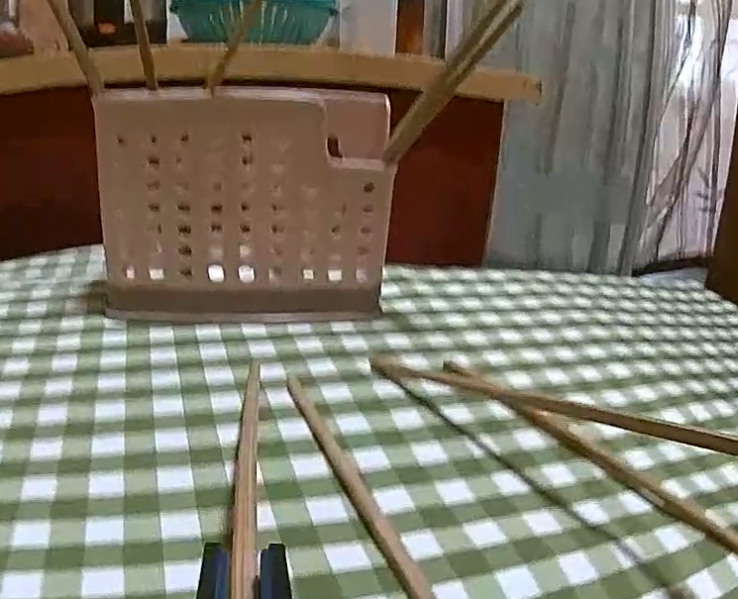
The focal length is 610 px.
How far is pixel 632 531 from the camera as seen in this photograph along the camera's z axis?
0.236 meters

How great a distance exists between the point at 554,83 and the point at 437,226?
1.118 m

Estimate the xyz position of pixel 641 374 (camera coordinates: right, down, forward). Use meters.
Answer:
(0.189, 0.043, 0.390)

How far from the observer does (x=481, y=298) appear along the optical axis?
0.481 metres

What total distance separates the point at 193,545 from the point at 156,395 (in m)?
0.110

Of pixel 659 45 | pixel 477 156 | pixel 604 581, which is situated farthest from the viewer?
pixel 659 45

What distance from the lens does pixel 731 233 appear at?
199.3cm

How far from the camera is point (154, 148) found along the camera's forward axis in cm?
33.5

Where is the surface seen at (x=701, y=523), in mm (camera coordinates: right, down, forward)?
(157, 91, 236)

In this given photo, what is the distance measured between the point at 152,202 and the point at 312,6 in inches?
28.16

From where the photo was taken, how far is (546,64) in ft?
5.403

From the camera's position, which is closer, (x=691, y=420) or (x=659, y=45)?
(x=691, y=420)

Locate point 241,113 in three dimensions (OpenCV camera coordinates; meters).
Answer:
(-0.068, -0.108, 0.334)

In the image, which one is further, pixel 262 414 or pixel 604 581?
pixel 262 414

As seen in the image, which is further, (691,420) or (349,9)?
(349,9)

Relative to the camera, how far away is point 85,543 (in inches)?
7.46

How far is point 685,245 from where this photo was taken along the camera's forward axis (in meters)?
2.111

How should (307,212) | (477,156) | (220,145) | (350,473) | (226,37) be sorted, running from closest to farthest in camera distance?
(350,473)
(220,145)
(307,212)
(477,156)
(226,37)

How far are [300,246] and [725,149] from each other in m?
2.208

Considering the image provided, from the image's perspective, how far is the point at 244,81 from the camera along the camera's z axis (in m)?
0.668

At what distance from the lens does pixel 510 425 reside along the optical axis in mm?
307

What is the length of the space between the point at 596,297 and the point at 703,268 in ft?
6.592

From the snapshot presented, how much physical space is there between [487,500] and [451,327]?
183 mm
